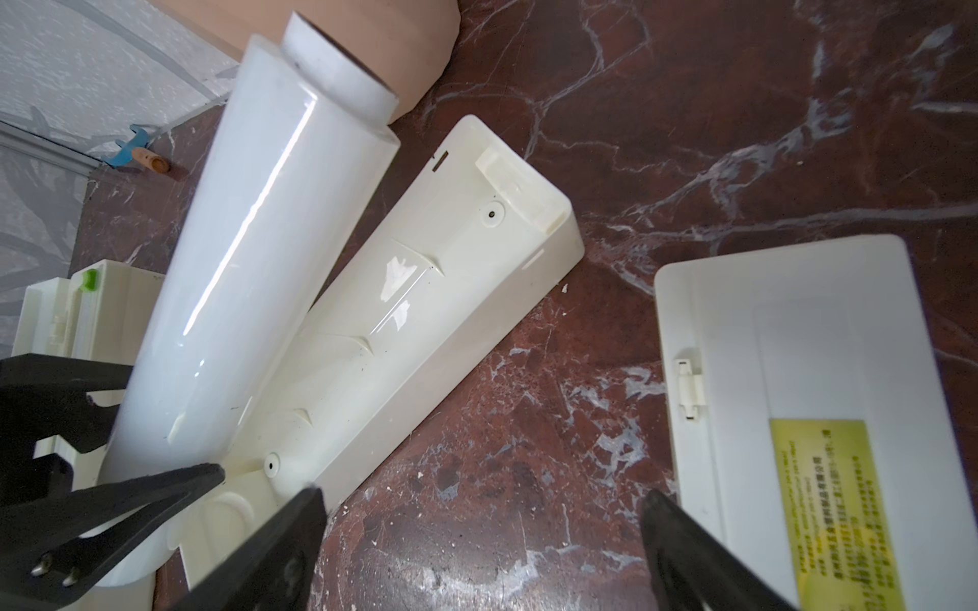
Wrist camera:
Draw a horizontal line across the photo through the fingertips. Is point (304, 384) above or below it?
above
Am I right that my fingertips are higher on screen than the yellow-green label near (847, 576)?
yes
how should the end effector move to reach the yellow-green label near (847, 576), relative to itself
right: 5.5 in; down: 2.2 in; forward: 0.5 in
